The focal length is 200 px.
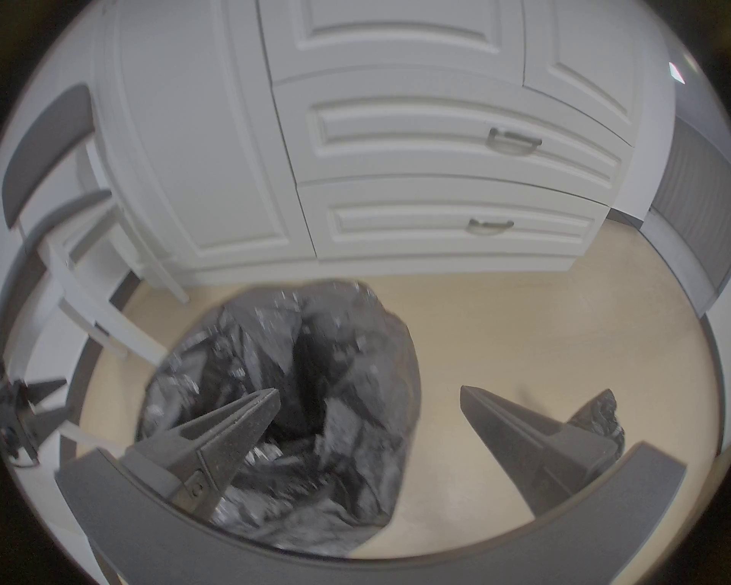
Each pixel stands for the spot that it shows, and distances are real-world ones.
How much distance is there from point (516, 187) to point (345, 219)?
1.170ft

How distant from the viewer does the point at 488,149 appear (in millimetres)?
262

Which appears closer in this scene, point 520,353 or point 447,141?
point 447,141

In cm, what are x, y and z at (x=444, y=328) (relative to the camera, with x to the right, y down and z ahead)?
(17.5, 7.7, 41.3)

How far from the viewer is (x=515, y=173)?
28.5cm

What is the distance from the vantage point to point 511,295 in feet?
1.47

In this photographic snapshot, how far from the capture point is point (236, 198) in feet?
1.11

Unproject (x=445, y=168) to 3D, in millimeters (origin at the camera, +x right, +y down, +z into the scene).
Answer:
(141, -219, 299)

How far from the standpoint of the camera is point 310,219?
385 mm

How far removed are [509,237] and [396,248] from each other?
0.913ft

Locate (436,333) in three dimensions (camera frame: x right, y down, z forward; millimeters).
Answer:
(152, 88, 407)

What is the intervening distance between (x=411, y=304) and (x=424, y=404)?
0.735 feet

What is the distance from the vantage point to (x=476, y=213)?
362 mm

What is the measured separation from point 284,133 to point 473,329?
1.728 ft

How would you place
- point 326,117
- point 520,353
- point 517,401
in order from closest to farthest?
1. point 326,117
2. point 517,401
3. point 520,353

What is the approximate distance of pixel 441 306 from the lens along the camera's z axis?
0.45 meters

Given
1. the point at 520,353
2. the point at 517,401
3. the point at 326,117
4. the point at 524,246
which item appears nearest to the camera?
the point at 326,117

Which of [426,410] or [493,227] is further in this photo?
[493,227]

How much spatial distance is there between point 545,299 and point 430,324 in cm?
35.4

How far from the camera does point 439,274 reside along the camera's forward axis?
0.51 meters

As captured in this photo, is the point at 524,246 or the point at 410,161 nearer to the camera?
the point at 410,161

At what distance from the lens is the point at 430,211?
0.37 metres

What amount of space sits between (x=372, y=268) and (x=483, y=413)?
44.9 cm
